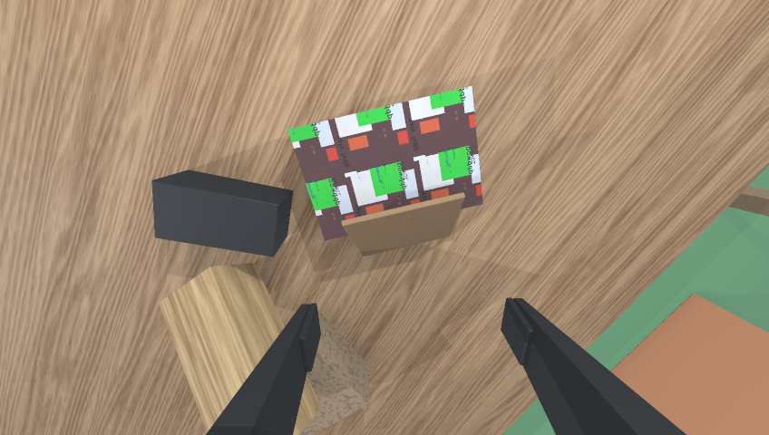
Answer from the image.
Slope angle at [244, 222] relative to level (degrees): 0
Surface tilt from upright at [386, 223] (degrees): 44
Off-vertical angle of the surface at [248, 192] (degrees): 0
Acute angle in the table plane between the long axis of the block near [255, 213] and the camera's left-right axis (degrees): 13
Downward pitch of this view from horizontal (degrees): 70
